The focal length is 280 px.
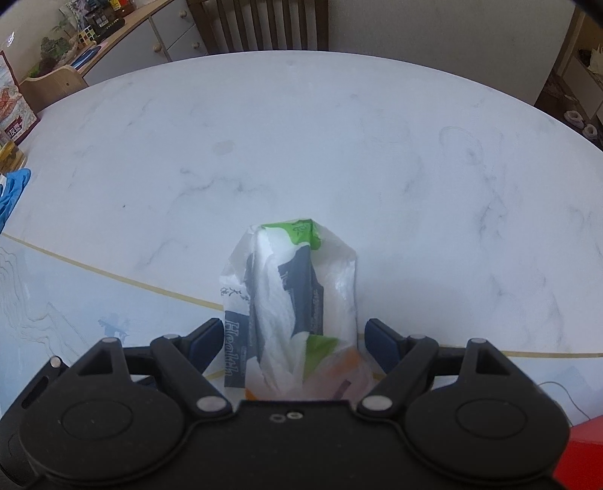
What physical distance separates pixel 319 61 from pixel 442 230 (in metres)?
0.232

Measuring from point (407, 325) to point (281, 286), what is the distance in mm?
87

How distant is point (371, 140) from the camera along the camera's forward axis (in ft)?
0.689

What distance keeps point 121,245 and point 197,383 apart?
0.192m

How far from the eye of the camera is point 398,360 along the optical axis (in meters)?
0.097

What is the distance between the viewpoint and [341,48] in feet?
2.515

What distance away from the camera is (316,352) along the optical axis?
0.108 meters

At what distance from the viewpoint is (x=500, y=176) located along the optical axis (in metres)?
0.186

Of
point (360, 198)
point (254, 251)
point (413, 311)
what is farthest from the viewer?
point (360, 198)

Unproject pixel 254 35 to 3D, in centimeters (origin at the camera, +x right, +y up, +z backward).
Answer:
(-14.0, 74.6, -71.4)

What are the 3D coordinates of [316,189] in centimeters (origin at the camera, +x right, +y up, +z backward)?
(1.4, 5.0, -19.9)

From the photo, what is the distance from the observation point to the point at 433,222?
0.589 ft

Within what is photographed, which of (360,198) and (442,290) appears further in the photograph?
(360,198)

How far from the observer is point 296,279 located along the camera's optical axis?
125 millimetres

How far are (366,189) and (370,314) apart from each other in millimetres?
89

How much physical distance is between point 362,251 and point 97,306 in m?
0.212

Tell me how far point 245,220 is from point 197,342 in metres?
0.111

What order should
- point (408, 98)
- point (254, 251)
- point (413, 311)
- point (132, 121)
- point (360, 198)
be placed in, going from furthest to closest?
point (132, 121)
point (408, 98)
point (360, 198)
point (413, 311)
point (254, 251)

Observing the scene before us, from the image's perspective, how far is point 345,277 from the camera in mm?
163

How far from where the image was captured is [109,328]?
7.06 inches

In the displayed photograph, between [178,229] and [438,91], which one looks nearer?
[178,229]

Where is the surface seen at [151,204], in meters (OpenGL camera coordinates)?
(-0.123, 0.046, -0.214)

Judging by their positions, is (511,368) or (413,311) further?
(413,311)
